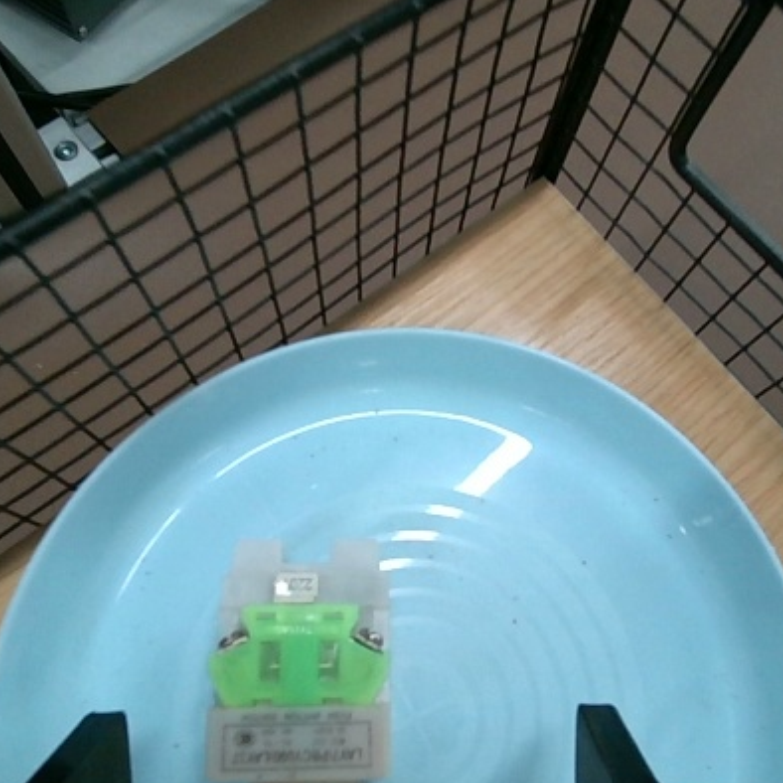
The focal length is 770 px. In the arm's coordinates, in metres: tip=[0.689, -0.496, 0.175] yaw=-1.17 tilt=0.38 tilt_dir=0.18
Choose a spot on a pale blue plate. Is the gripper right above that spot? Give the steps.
Pale blue plate: at (579, 561)
Going straight down, the gripper lands at: (357, 727)
Gap right in the image ~ 0.057 m
Gap up in the image ~ 0.037 m
Image right, in the arm's axes = (cos(yaw), sin(yaw)) = (cos(-1.17), sin(-1.17)) = (0.390, -0.921)
Image up, in the arm's axes = (-sin(yaw), cos(yaw)) = (0.921, 0.390)
Move = gap right * image right + gap up * image up = 0.057 * (0.390, -0.921) + 0.037 * (0.921, 0.390) = (0.056, -0.038) m
New position = tip + move = (0.689, -0.496) + (0.056, -0.038) = (0.745, -0.534) m
Distance to move = sqrt(0.056**2 + (-0.038)**2) = 0.068 m
Lined up (within 0.02 m)? 0.068 >= 0.02, so no
